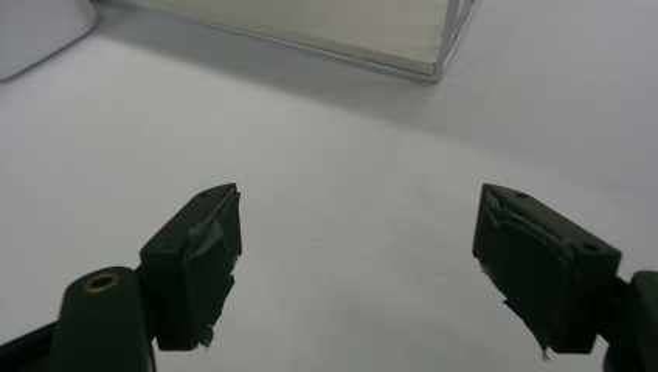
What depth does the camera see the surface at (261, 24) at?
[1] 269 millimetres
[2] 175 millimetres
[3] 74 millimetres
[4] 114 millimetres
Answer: [1]
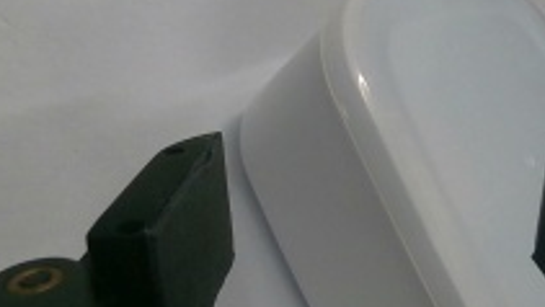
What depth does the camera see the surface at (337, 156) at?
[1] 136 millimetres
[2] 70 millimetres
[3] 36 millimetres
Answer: [1]
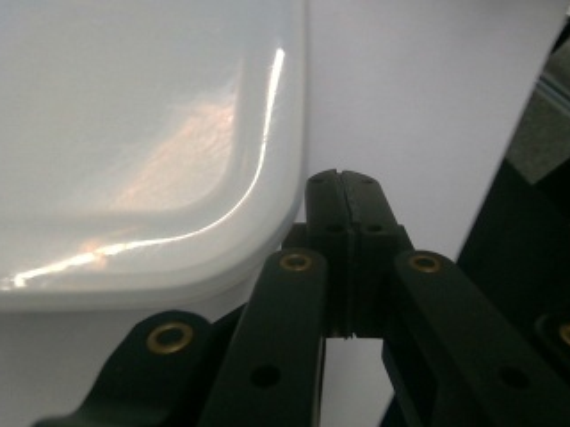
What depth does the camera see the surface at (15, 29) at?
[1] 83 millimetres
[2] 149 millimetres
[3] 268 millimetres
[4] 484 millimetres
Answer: [2]
